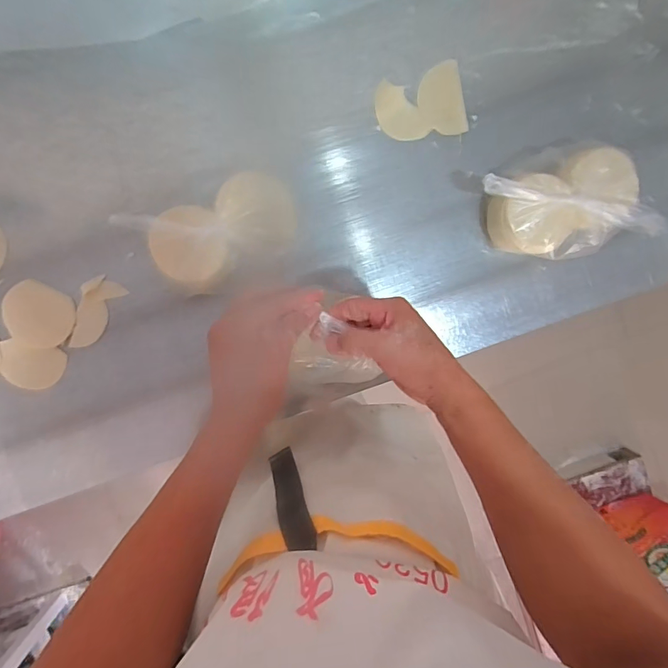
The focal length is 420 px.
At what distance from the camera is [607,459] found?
1.58 m

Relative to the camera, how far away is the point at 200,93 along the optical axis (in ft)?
1.68

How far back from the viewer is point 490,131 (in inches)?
21.06

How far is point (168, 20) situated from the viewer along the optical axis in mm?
494

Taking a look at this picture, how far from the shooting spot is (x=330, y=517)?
1.324 ft

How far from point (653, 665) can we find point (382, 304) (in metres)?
0.33

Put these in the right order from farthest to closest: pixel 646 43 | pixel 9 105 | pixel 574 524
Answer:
pixel 646 43 → pixel 9 105 → pixel 574 524

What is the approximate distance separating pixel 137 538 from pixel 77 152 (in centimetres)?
43.8

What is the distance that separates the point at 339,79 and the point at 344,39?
0.05 meters

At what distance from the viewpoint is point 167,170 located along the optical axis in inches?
20.35

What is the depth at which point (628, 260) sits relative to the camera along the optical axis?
570 millimetres

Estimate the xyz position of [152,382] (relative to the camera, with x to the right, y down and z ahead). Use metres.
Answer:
(-0.234, 0.063, 0.543)

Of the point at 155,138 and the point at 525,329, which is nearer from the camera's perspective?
the point at 155,138

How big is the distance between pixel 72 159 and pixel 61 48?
11.9cm

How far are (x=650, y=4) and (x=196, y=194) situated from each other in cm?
61.9

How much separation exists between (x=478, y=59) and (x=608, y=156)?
196 millimetres

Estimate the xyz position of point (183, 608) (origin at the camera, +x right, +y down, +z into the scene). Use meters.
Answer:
(-0.115, 0.209, 0.320)

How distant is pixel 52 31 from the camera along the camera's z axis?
1.542 feet

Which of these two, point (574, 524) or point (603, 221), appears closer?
point (574, 524)

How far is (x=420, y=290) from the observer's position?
0.56 metres

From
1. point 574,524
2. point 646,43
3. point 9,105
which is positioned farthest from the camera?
point 646,43

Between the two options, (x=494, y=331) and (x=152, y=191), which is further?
(x=494, y=331)

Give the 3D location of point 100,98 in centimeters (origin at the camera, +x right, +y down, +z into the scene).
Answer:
(-27.4, -27.7, 49.2)
